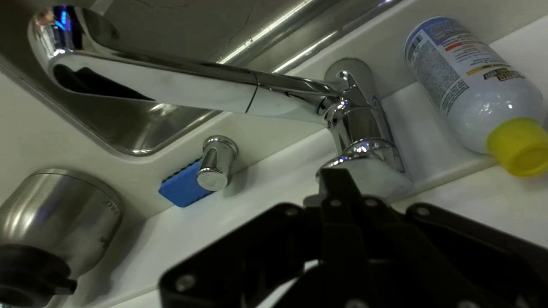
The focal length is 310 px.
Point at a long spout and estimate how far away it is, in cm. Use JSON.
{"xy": [94, 69], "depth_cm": 20.6}
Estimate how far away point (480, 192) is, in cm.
26.2
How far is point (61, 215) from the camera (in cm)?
47.0
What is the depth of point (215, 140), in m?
0.454
